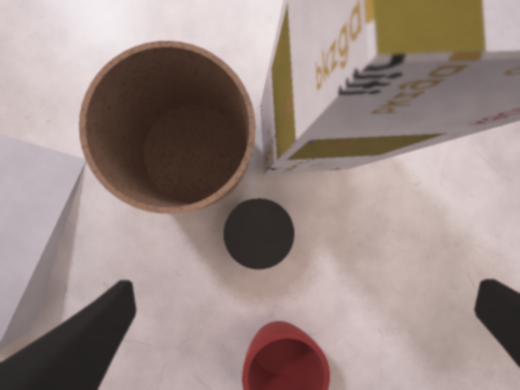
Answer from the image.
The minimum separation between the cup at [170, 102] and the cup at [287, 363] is 8.6 centimeters.
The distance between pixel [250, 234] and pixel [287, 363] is 10.1 centimeters.
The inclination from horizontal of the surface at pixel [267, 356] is 0 deg.
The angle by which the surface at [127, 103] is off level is 89 deg.
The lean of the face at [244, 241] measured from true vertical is 90 deg.
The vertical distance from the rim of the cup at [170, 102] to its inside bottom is 8.3 centimeters.
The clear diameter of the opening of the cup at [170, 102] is 7.2 centimeters.
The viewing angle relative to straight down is 4 deg.
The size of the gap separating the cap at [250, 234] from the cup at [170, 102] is 0.9 centimeters.
